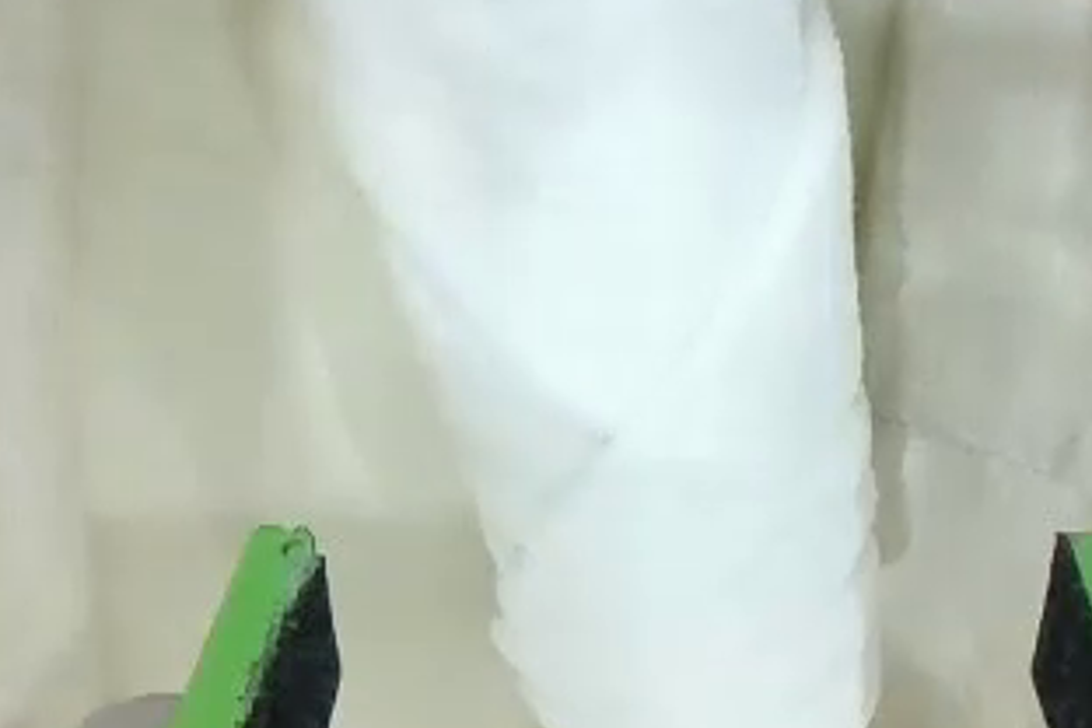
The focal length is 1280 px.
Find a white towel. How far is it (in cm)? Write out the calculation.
Position in the image: (621, 267)
Edges: (402, 311), (852, 223)
Apparent span = √((852 − 402)² + (311 − 223)²) = 459 px
Real span ≈ 7.7 cm
Distance = focal length × real span ÷ apparent span = 1280 × 7.7 ÷ 459 = 21.5 cm
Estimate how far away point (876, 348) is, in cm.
29.7
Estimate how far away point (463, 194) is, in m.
0.191
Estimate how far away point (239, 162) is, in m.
0.249
